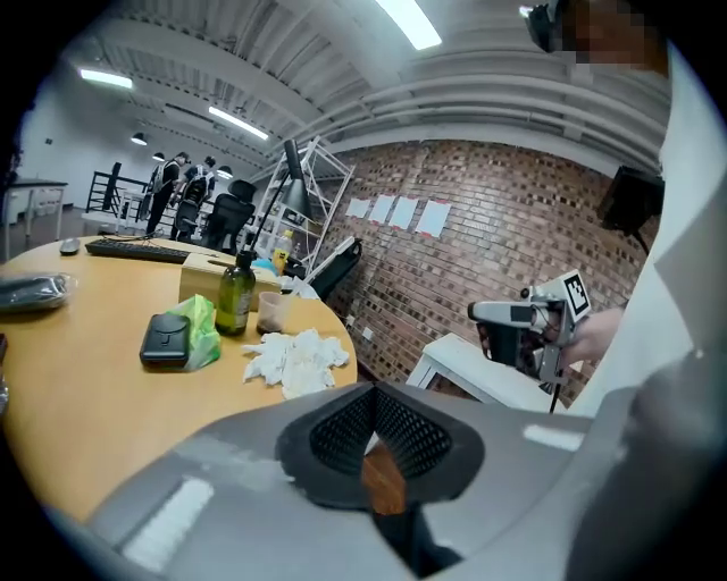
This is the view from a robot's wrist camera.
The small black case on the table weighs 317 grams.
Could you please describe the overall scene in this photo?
A gripper with dark, textured fingers is in the foreground beside a light wooden table holding a keyboard, a bottle, a small black case and some crumpled white tissues. Behind it is a large indoor room with a brick wall, a white metal rack and bright ceiling lights. Two people are standing in the background, and a hand on the right holds another device with a black-and-white marker.
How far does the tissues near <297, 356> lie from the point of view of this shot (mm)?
Around 256 mm.
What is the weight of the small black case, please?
317 grams.
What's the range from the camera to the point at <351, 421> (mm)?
Around 78 mm.
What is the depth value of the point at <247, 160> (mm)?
Around 3386 mm.
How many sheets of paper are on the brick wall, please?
There are four sheets of paper on the brick wall.
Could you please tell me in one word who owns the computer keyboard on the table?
Unknown.
